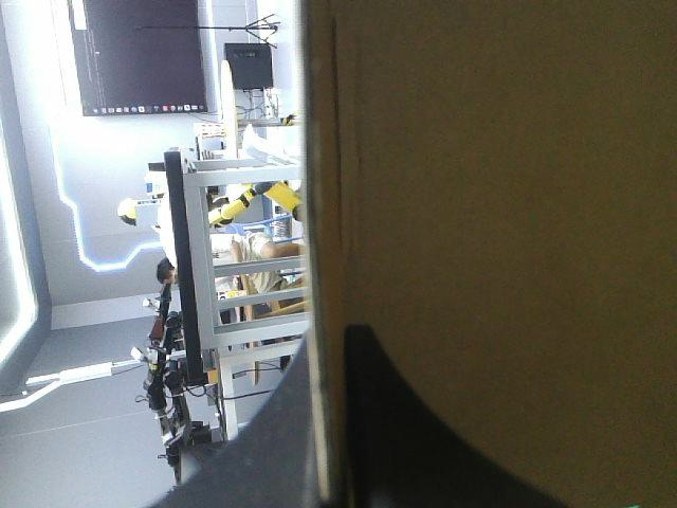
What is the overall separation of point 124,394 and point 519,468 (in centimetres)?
495.4

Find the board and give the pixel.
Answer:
[496,212]

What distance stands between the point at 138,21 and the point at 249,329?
14.165 ft

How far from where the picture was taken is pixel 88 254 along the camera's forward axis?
569.9 cm

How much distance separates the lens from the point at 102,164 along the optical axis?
18.190ft

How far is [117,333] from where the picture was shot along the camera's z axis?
17.848 ft

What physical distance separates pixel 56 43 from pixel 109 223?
1.861m

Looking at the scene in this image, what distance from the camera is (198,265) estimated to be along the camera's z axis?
6.609 feet

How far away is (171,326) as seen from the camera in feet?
8.219

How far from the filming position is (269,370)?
14.462 feet

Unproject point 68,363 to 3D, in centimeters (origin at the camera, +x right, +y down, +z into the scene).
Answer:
(-251.8, 128.6, 499.9)

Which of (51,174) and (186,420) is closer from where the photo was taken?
(186,420)

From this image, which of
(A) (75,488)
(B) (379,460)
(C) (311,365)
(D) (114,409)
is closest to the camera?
(B) (379,460)

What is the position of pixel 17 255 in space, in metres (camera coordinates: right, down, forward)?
(-3.121, 0.274, 5.206)

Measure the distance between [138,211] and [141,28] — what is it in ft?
8.802

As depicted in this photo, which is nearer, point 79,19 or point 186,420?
point 186,420

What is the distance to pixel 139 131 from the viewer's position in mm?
5584

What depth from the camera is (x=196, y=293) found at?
204.8cm
